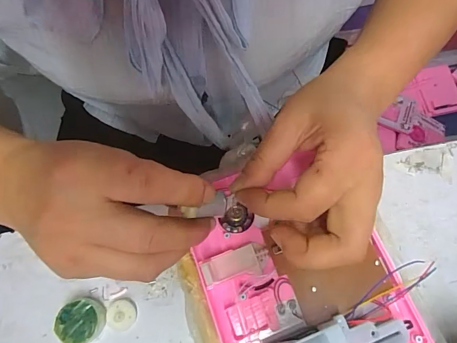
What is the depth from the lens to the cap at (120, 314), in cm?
27.5
